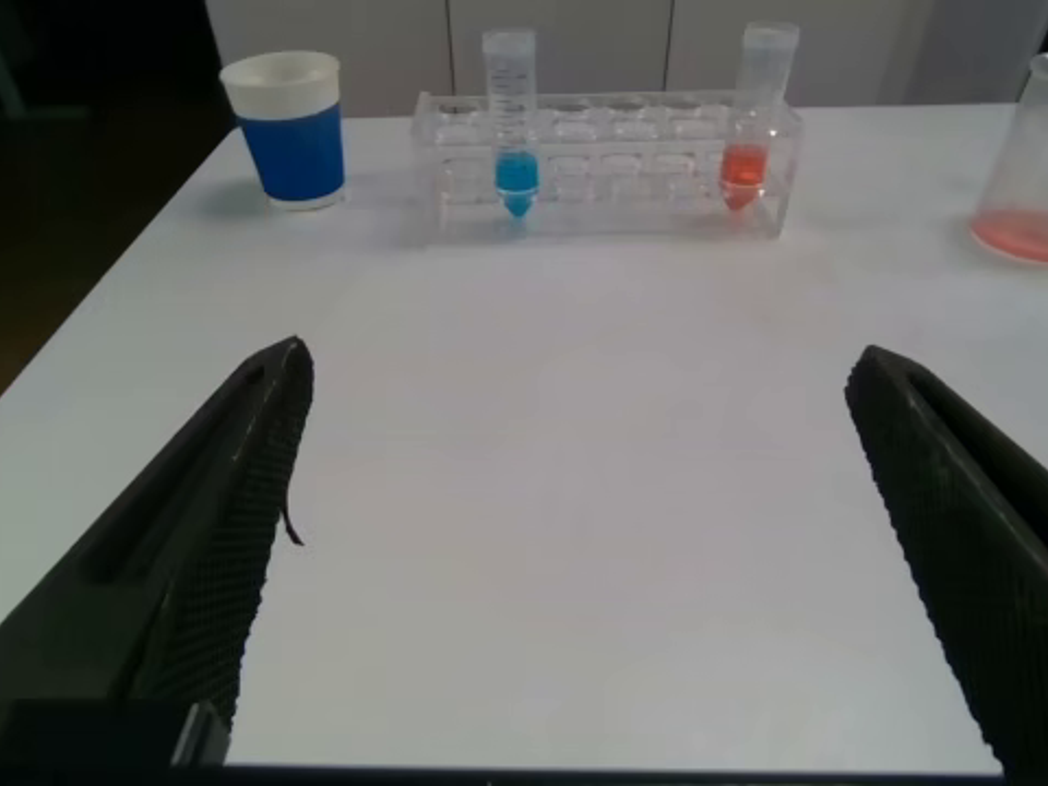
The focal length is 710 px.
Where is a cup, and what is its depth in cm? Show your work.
Pixel: (280, 127)
Opposite edges: (279, 54), (286, 209)
Apparent size = √((286 - 279)² + (209 - 54)²) = 155 px
True size ≈ 10.7 cm
Depth = focal length · true size / apparent size = 710 · 10.7 / 155 = 49.0 cm
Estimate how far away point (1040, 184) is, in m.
0.408
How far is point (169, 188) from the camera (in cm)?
237.7
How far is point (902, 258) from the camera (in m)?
0.439
